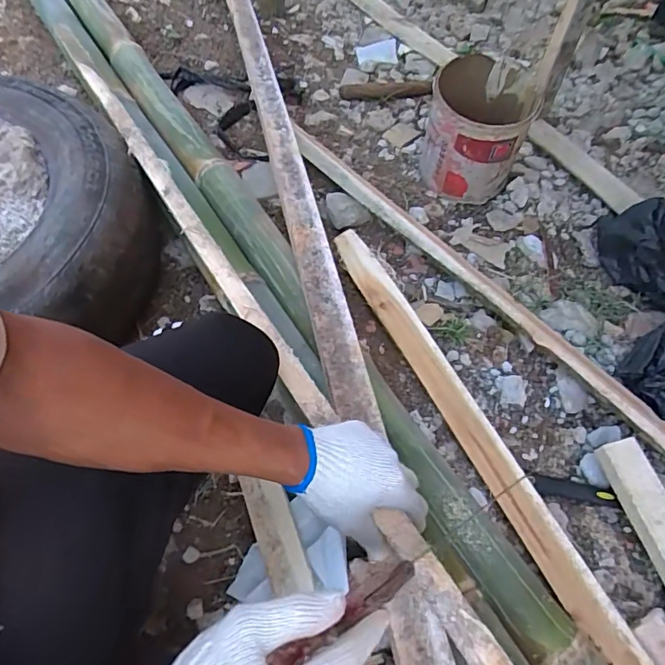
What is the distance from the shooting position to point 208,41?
45.44 inches

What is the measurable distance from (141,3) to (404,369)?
45.43 inches

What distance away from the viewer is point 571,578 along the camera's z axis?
0.565m

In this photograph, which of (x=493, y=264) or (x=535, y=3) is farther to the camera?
(x=535, y=3)

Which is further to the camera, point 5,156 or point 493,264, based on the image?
point 493,264

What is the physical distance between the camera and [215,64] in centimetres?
108.3

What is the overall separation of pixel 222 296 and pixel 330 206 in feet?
0.996

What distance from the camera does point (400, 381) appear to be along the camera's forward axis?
727mm

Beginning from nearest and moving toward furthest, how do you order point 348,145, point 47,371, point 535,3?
point 47,371, point 348,145, point 535,3

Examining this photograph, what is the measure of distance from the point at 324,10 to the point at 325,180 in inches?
25.20

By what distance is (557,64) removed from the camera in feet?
3.120

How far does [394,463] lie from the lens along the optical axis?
44.8 centimetres

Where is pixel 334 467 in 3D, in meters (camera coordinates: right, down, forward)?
(0.002, 0.114, 0.414)

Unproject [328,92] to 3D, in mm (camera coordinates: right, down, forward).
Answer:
(-9, -530, 1082)

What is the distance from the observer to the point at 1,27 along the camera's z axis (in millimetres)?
1150

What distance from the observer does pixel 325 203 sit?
0.895 metres

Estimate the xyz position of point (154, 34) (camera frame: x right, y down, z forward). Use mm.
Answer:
(-418, -701, 1152)

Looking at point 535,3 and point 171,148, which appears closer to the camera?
point 171,148

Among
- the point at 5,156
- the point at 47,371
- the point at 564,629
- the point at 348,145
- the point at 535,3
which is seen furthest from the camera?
the point at 535,3

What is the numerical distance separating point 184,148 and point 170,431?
0.649 meters

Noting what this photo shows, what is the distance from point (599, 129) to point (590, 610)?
97.7 cm

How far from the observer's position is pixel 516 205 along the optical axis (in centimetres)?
94.6

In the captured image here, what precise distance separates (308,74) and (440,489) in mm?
958
